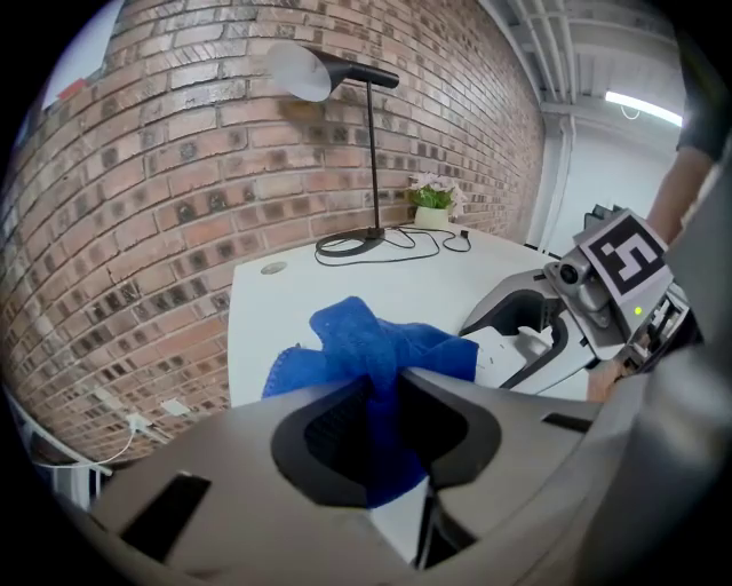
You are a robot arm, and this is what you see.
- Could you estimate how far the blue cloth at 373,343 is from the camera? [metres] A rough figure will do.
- The blue cloth at 373,343 sits about 0.10m away.
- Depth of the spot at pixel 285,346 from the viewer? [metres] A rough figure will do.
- The camera is 0.18m from the spot at pixel 285,346.
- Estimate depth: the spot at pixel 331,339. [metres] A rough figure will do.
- Maybe 0.11m.
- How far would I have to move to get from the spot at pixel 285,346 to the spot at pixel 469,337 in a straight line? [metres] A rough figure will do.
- Close to 0.20m.
